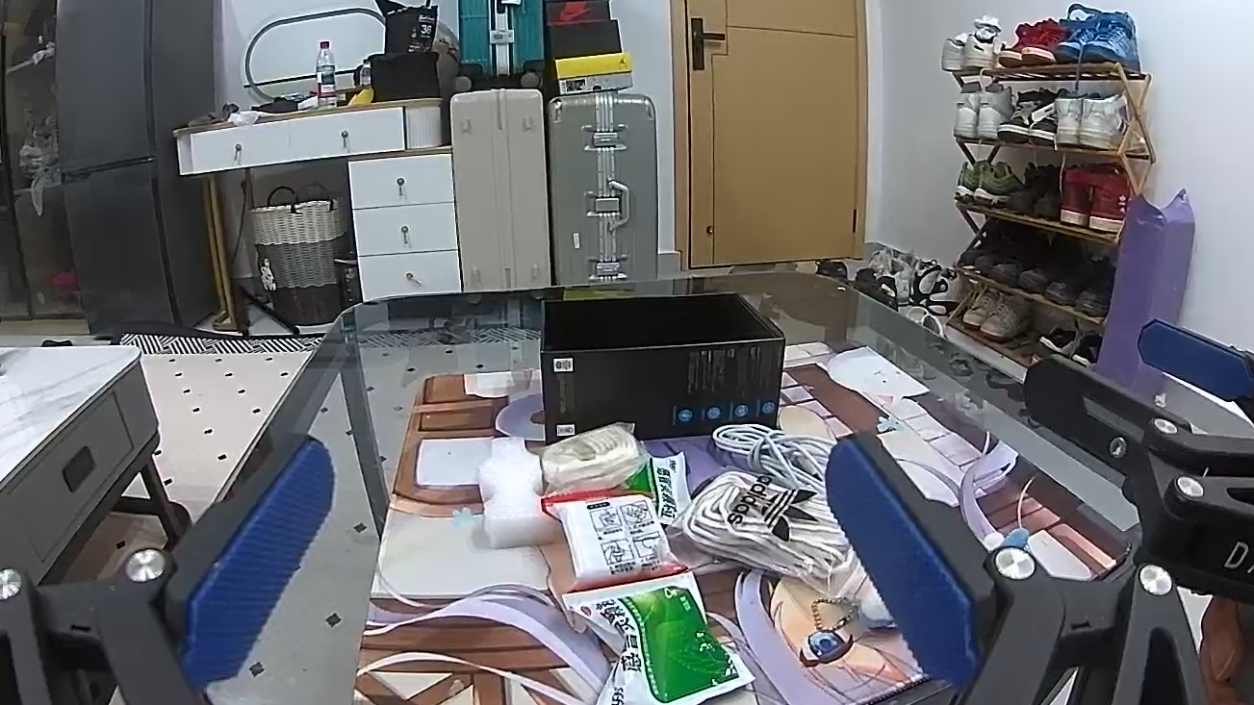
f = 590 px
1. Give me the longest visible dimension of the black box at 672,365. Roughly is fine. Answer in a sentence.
The estimate for the length of the black box at 672,365 is 171mm.
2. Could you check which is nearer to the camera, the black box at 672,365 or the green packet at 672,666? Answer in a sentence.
Between the black box at 672,365 and the green packet at 672,666, the lens is nearest to the green packet.
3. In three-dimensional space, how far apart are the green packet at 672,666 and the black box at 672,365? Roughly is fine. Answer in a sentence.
Between the green packet at 672,666 and the black box at 672,365, the distance is 220mm.
